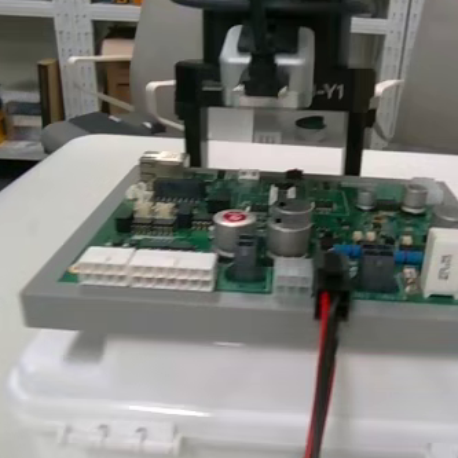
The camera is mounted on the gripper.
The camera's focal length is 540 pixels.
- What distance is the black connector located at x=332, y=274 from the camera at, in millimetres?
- 194 millimetres
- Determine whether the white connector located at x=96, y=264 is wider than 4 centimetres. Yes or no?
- no
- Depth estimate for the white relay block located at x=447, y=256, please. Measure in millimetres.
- 199 millimetres
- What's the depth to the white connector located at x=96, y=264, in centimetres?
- 20.1 centimetres
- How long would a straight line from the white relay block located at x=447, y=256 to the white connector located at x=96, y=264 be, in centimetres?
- 13.0 centimetres
